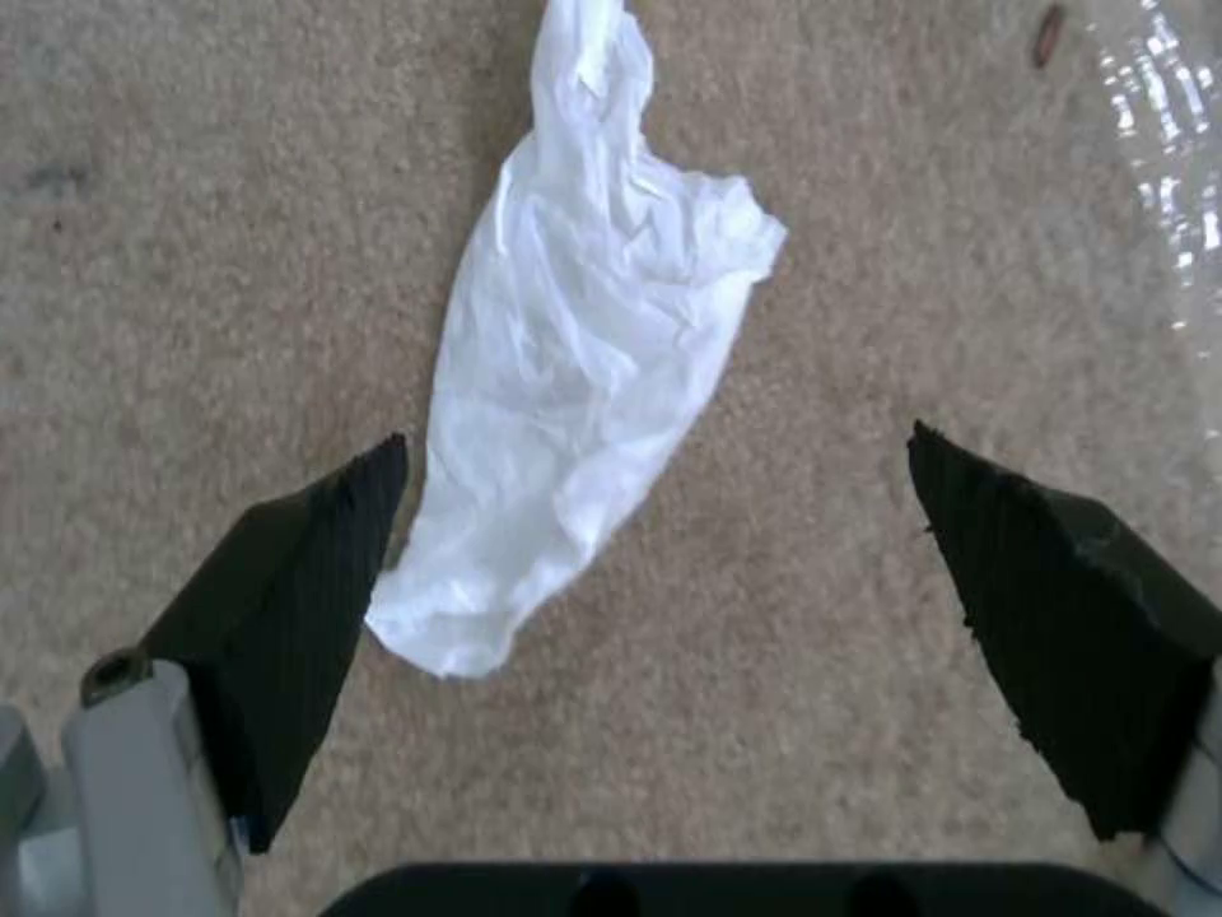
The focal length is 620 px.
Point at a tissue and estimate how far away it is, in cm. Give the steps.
Position in the image: (573, 368)
Opposite edges: (447, 310), (710, 399)
Span in pixels = √((710 − 447)² + (399 − 310)²) = 278 px
Physical span ≈ 7.3 cm
Depth = focal length × physical span ÷ span in pixels = 620 × 7.3 ÷ 278 = 16.3 cm
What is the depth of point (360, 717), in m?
0.158
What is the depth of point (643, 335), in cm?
16.1
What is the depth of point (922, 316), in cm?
18.4
